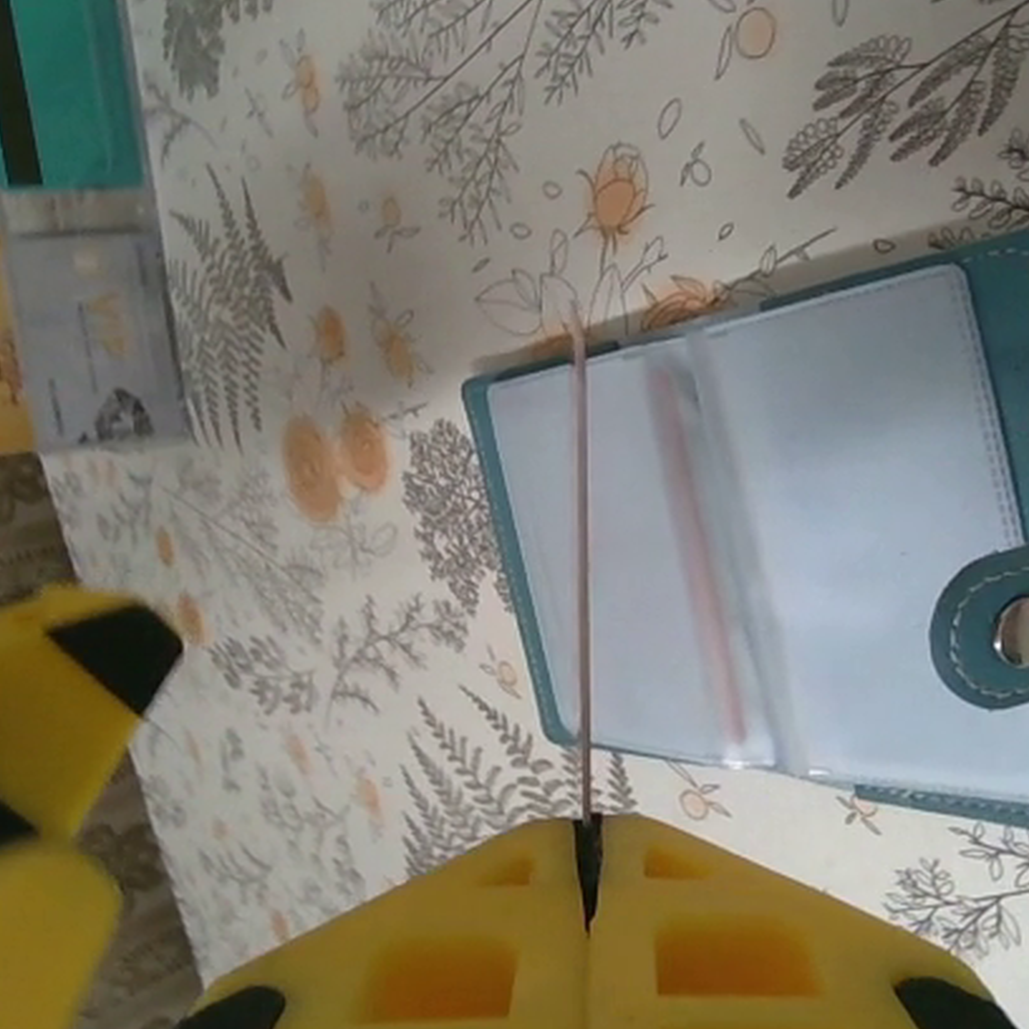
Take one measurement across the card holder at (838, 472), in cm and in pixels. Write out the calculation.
Physical span ≈ 10.3 cm
Opposite edges: (877, 276), (886, 800)
Span in pixels = sqrt((886 - 877)^2 + (800 - 276)^2) = 524 px
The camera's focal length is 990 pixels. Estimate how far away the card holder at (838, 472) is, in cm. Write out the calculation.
Distance = focal length * physical span / span in pixels = 990 * 10.3 / 524 = 19.5 cm
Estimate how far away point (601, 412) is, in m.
0.23
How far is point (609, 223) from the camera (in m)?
0.23
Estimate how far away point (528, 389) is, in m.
0.24
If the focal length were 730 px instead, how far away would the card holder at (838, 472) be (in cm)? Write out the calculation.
Distance = focal length * physical span / span in pixels = 730 * 10.3 / 524 = 14.3 cm
